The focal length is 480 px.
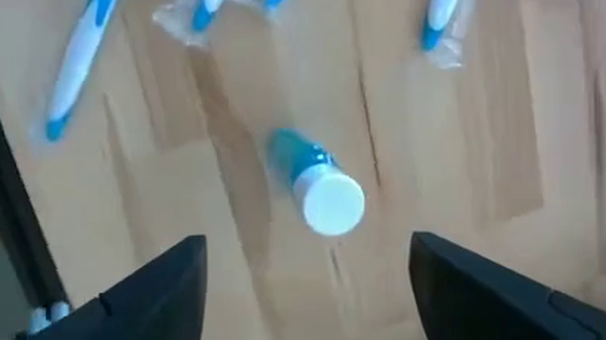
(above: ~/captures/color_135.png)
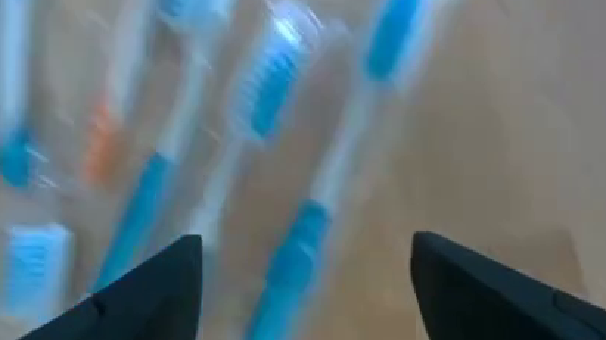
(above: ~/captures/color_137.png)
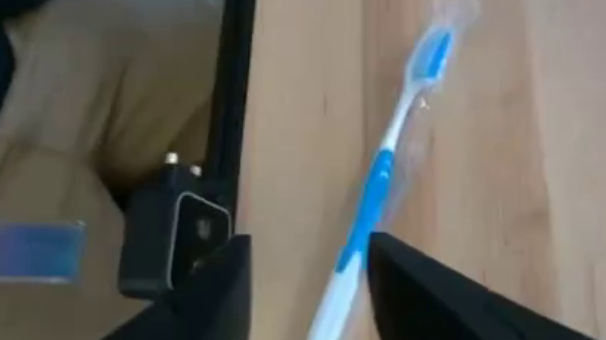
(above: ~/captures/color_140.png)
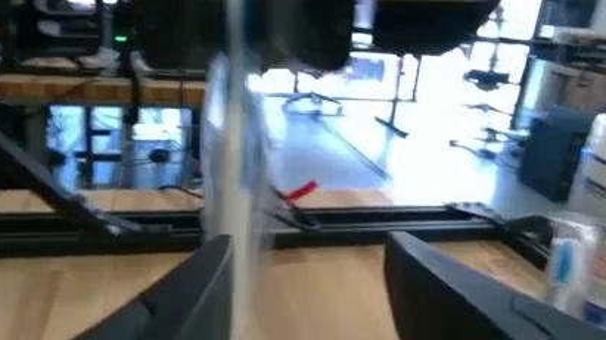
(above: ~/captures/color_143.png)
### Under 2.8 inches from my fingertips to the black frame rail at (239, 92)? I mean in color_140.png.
No

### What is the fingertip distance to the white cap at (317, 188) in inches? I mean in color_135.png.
3 inches, roughly.

